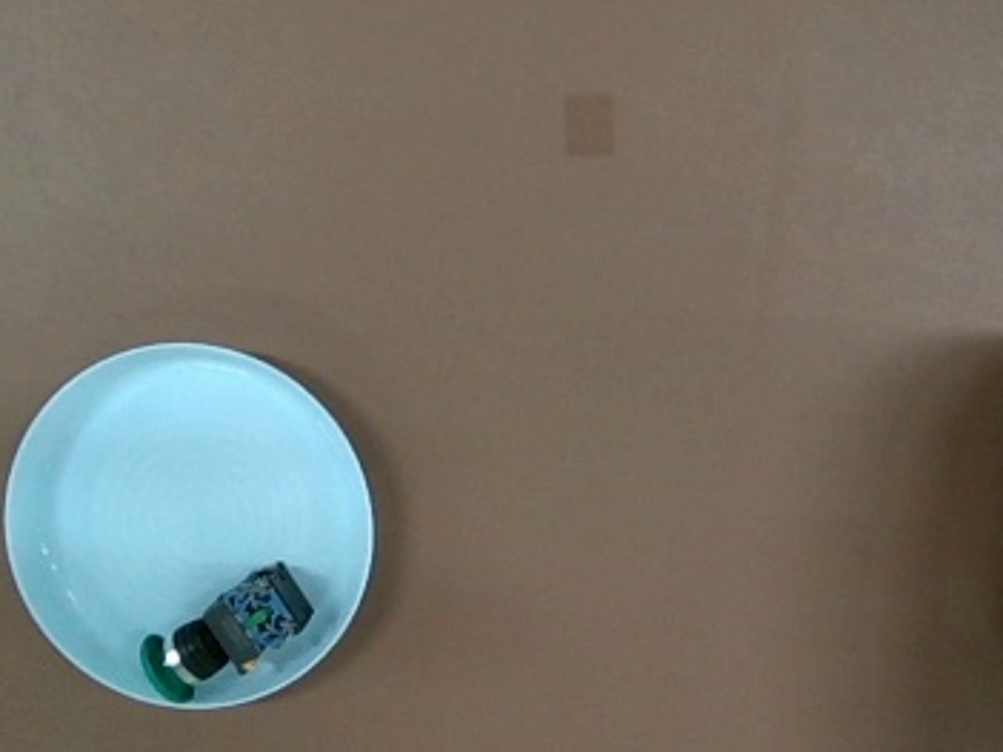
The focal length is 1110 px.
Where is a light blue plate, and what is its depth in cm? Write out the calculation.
Pixel: (181, 467)
Edges: (7, 526), (372, 526)
Size in pixels = 372 - 7 = 365 px
Physical size ≈ 18.5 cm
Depth = focal length * physical size / size in pixels = 1110 * 18.5 / 365 = 56.3 cm
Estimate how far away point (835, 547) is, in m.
0.56
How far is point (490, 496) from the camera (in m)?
0.56
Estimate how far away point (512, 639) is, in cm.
56.9
